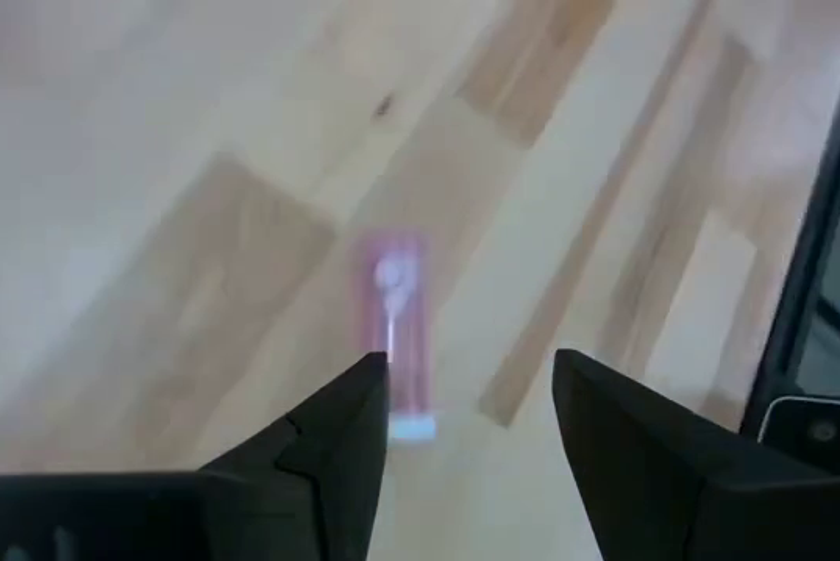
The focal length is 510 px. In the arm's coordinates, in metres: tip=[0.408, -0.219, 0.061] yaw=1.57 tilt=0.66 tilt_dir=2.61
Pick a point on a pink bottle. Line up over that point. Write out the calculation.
Pink bottle: pixel (398, 332)
Where the gripper would land: (382, 381)
Gap right in the image ~ 0.006 m
Gap up in the image ~ 0.017 m
Image right, in the arm's axes = (cos(yaw), sin(yaw)) = (cos(1.57), sin(1.57)) = (0.001, 1.000)
Image up, in the arm's axes = (-sin(yaw), cos(yaw)) = (-1.000, 0.001)
Move = gap right * image right + gap up * image up = 0.006 * (0.001, 1.000) + 0.017 * (-1.000, 0.001) = (-0.017, 0.006) m
New position = tip + move = (0.408, -0.219) + (-0.017, 0.006) = (0.391, -0.213) m
Distance to move = sqrt((-0.017)**2 + 0.006**2) = 0.018 m
Lined up before the move (within 0.02 m)? 0.018 < 0.02, so yes
